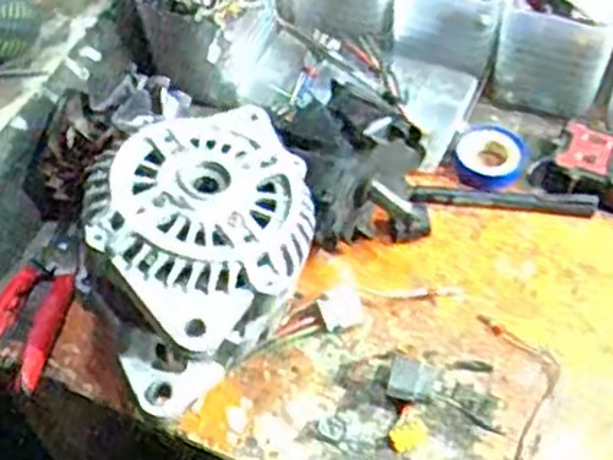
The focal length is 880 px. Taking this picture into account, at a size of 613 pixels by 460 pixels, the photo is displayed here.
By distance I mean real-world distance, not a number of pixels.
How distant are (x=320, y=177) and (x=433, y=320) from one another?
0.128 metres

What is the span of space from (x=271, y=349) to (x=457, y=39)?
12.05 inches

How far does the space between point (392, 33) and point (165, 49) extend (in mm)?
189

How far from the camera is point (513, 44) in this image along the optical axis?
0.708 meters

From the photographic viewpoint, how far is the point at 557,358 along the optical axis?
1.936 ft

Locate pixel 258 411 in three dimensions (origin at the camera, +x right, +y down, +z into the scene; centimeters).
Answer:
(-3.2, 11.8, 56.9)

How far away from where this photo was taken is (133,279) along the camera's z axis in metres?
0.481

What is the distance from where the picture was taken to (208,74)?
0.707 m

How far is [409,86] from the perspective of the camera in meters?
0.737

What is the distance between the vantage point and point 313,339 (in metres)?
0.601

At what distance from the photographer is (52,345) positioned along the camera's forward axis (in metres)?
0.599

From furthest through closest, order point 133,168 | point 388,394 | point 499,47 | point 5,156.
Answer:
1. point 499,47
2. point 5,156
3. point 388,394
4. point 133,168

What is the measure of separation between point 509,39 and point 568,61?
0.161 ft

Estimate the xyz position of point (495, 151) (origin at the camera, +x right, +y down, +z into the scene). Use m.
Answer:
(0.147, -0.061, 0.690)

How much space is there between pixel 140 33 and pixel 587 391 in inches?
16.81

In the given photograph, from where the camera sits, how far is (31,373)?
0.577 meters

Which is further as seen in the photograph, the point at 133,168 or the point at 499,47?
the point at 499,47

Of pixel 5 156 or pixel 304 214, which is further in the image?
pixel 5 156

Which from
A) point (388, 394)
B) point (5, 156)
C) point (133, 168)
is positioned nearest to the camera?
point (133, 168)

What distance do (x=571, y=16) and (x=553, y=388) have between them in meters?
0.314

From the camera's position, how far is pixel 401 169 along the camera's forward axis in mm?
619

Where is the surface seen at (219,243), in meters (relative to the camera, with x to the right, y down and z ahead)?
(-0.049, 0.008, 0.492)
